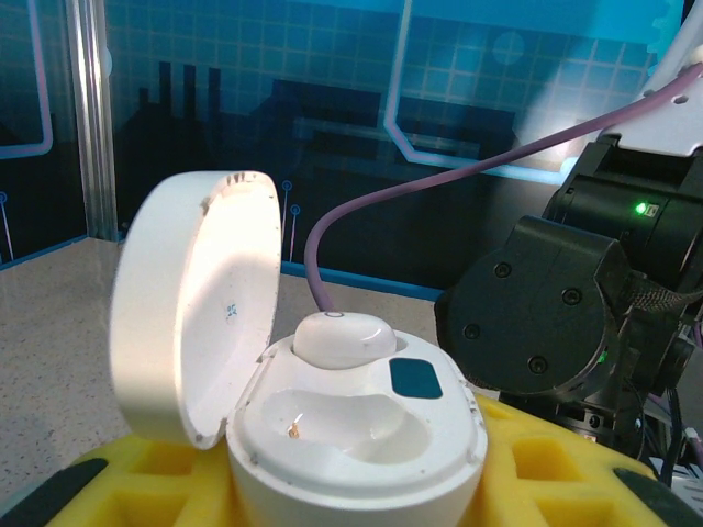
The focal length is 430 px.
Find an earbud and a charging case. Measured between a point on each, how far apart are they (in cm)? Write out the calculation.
Earbud: pixel (333, 340), depth ≈ 8.0 cm
Charging case: pixel (375, 444), depth ≈ 6.0 cm
Difference in the image plane ≈ 1.3 cm
Depth difference = 8.0 − 6.0 = 2.0 cm
Total distance = √(difference in the image plane² + depth difference²) = √(1.3² + 2.0²) = 2.4 cm
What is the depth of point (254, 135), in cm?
70.9
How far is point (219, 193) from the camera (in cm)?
6.4
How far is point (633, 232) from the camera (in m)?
0.205
